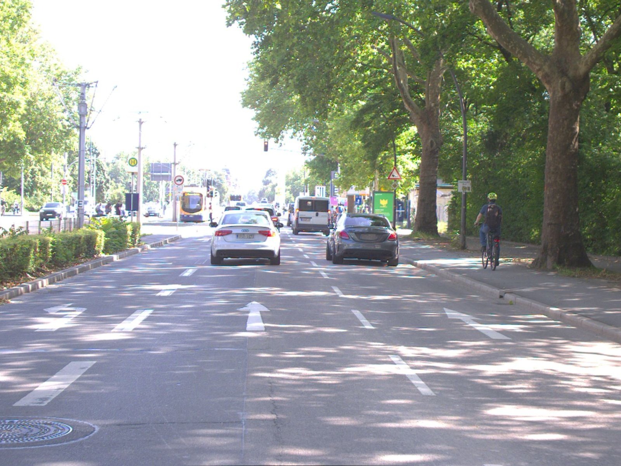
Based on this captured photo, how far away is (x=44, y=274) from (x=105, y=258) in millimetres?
7153

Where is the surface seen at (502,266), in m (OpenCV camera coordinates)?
(4.54, 0.78, 31.56)

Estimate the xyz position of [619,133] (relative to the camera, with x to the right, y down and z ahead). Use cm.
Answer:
(988, -317, 4271)

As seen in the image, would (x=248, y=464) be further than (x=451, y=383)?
No

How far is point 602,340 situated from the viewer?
16.3 meters

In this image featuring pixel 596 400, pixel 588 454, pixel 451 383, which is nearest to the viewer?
pixel 588 454

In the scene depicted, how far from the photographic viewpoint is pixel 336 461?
789 centimetres

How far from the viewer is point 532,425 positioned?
9.49m

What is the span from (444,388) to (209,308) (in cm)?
801

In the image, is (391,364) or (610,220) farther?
(610,220)

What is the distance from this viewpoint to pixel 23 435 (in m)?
8.47

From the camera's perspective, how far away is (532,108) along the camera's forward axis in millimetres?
40985

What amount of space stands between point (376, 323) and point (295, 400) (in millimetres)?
7014

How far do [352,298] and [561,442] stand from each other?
1272 cm

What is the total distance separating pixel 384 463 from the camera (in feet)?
25.9

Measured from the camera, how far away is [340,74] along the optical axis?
6357 cm

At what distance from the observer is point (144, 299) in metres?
20.5

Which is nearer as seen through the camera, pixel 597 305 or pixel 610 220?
pixel 597 305

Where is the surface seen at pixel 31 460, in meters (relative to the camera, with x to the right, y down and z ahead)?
(-1.64, 1.33, 7.78)

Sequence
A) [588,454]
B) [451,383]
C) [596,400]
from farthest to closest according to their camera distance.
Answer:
[451,383] > [596,400] > [588,454]

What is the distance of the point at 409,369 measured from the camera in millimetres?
12538

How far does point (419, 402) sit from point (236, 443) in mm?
2458

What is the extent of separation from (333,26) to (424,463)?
152 feet
